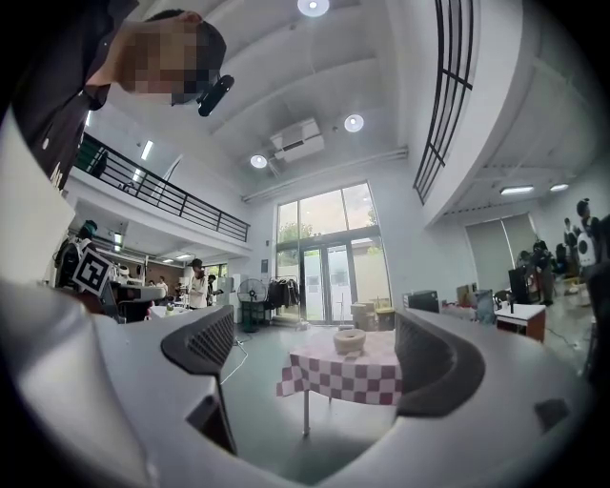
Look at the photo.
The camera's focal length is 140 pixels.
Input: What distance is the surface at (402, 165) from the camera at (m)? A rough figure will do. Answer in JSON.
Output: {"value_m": 3.8}
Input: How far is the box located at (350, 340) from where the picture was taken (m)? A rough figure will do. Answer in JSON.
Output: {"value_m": 0.7}
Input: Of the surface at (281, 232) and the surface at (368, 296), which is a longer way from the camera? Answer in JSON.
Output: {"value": "surface at (281, 232)"}
